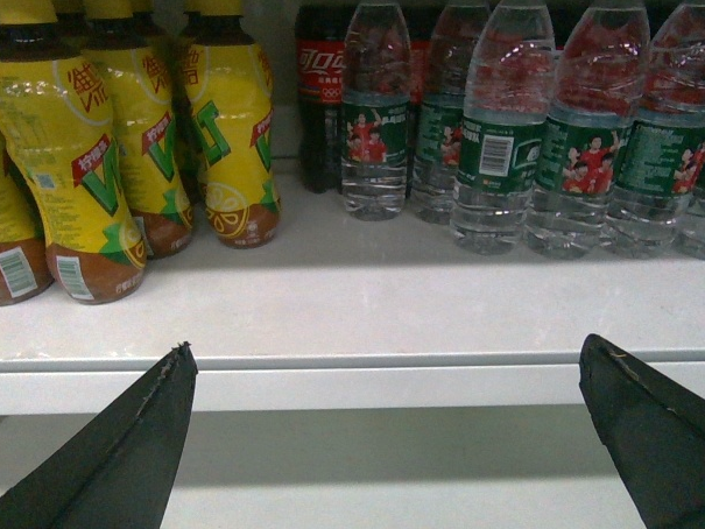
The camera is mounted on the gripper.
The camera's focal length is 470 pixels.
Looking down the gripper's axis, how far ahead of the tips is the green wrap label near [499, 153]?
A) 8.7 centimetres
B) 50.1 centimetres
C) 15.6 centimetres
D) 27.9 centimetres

D)

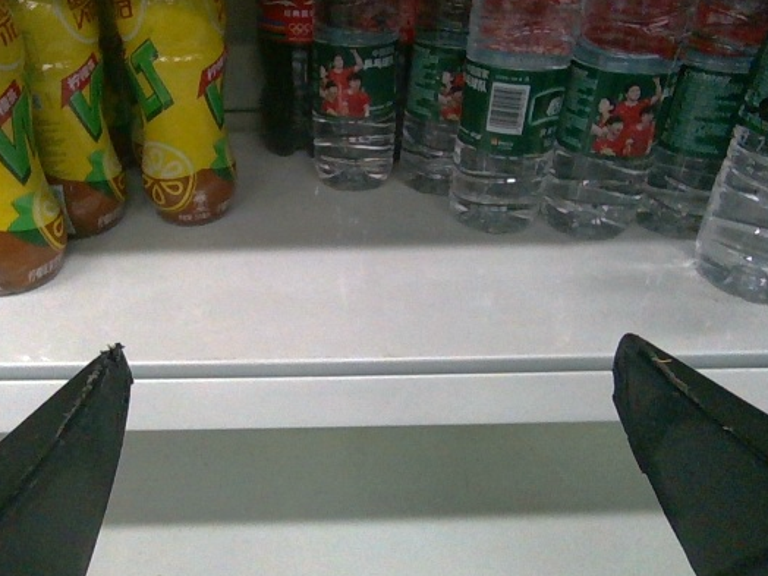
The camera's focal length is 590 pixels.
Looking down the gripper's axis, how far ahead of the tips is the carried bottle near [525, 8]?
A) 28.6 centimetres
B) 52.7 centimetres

A)

